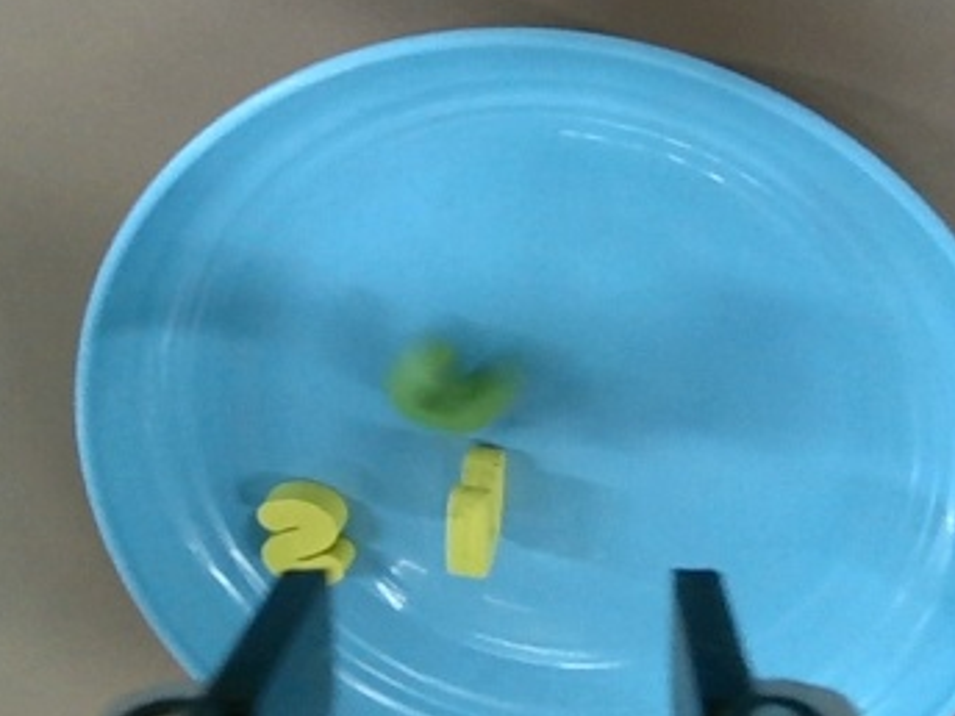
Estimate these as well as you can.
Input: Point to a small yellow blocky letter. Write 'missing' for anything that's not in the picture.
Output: (478, 514)
